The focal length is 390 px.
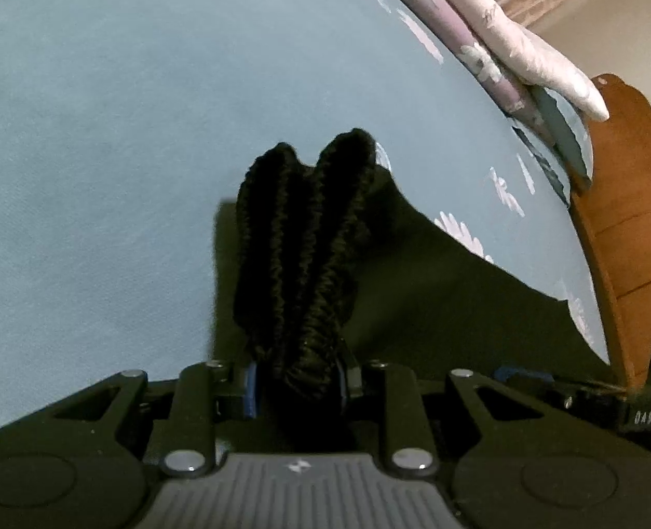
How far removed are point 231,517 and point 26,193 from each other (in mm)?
144

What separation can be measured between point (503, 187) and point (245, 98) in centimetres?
51.5

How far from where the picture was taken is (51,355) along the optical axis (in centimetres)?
10.9

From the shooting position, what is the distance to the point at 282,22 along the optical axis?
315mm

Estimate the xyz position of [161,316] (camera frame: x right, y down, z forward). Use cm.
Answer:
(-6.6, 2.2, 14.6)

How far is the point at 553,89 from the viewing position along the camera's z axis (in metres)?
0.959

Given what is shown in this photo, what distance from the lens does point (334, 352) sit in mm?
123

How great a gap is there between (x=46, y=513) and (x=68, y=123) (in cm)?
16.5

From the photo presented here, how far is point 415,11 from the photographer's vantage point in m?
0.856

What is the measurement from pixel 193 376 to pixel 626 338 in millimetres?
1230

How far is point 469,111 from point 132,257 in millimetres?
710

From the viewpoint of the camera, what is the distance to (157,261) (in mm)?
153

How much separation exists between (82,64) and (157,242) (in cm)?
11.1

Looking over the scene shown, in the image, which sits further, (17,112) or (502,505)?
(17,112)

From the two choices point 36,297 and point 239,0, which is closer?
point 36,297

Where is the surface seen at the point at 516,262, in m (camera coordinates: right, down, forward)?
(0.265, -0.001, 0.490)

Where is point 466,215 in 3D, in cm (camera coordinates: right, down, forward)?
(16.2, -5.5, 41.9)

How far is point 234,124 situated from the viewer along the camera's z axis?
0.216 meters

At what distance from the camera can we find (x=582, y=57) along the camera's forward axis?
1.644 metres

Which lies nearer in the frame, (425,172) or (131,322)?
(131,322)

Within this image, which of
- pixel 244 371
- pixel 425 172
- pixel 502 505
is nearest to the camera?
pixel 502 505

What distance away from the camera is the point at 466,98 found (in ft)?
2.379

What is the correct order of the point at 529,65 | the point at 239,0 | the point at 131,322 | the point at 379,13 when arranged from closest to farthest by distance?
the point at 131,322 < the point at 239,0 < the point at 379,13 < the point at 529,65
